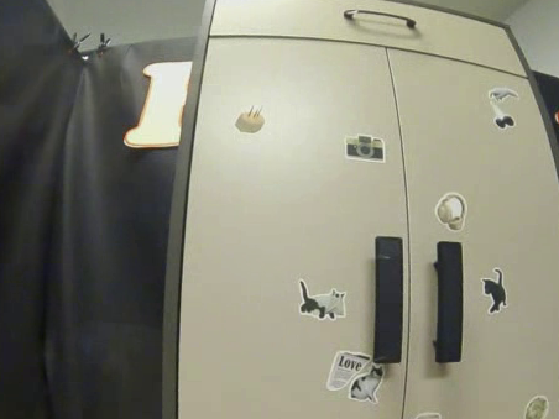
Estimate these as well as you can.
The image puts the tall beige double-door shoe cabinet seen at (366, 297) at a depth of 0.397 m.
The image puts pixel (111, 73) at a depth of 0.963 m.
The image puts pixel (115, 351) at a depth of 0.752 m.
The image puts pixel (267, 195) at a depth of 0.425 m.
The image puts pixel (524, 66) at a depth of 0.528 m.
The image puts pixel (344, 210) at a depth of 0.426 m.
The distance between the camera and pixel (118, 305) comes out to 0.782 m.
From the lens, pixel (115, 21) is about 1.060 m away.
